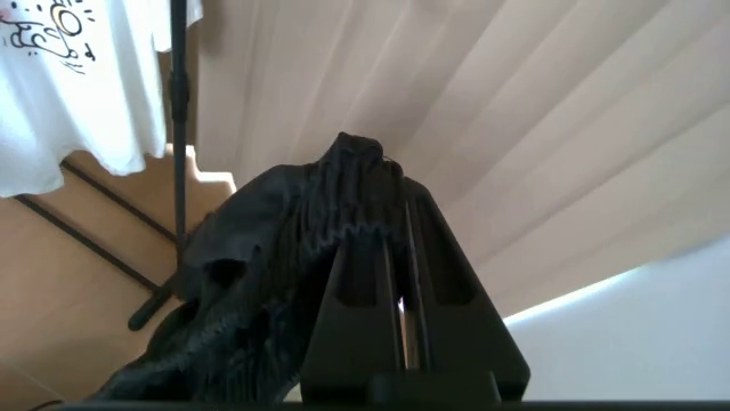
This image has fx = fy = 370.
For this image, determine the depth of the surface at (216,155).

130.7 centimeters

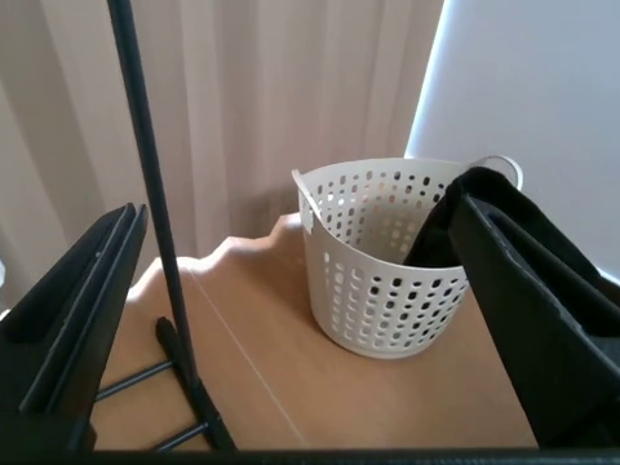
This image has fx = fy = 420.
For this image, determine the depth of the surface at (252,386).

88.1 centimeters

